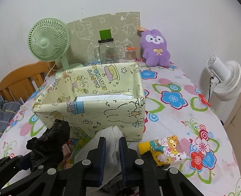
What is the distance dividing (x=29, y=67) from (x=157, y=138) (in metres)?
0.897

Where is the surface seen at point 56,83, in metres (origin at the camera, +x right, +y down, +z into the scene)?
(-0.150, -0.038, 0.235)

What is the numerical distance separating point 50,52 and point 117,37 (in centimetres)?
35.6

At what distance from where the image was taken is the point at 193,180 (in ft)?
0.388

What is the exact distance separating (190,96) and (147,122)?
185 millimetres

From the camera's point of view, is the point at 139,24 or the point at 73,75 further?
the point at 139,24

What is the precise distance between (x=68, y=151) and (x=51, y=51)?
0.420 metres

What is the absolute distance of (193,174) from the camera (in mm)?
126

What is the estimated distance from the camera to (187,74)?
65.8 centimetres

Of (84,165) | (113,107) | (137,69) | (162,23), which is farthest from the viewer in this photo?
(162,23)

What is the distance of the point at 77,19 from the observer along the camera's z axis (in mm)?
488

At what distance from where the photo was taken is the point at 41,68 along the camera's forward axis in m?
0.611

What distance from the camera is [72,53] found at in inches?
23.99

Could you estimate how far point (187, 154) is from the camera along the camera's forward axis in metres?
0.160

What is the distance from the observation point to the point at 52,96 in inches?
8.37

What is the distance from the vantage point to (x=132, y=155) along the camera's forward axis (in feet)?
0.277

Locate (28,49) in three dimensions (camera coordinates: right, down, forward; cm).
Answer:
(-64.2, -38.3, 54.2)

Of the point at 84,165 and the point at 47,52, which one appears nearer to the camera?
the point at 84,165

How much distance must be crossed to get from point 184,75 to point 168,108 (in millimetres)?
247

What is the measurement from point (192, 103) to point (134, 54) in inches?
15.04

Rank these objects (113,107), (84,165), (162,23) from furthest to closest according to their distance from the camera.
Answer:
(162,23) > (113,107) > (84,165)

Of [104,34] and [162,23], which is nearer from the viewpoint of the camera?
[104,34]

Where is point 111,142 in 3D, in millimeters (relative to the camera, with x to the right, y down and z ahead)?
(-9, 46, 110)
